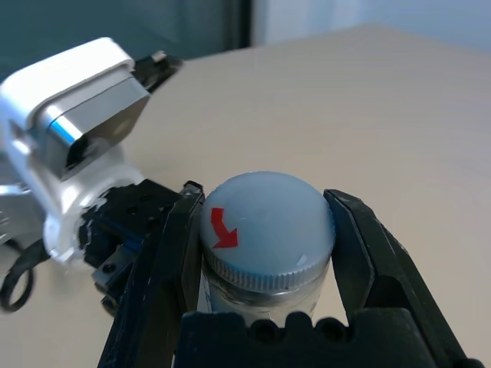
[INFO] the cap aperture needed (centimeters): 5
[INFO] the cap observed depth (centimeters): 11
